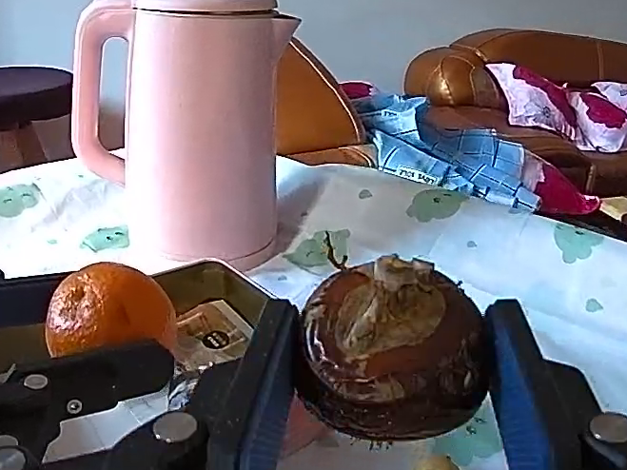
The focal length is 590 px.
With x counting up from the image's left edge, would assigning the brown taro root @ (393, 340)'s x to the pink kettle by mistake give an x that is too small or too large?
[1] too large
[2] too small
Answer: [1]
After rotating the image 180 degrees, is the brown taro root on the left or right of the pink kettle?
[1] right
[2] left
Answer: [2]
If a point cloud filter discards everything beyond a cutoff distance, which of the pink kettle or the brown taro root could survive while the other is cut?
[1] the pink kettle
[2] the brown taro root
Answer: [2]
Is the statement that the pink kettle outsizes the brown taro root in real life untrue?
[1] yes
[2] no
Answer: [2]
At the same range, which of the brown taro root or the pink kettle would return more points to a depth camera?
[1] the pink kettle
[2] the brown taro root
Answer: [1]
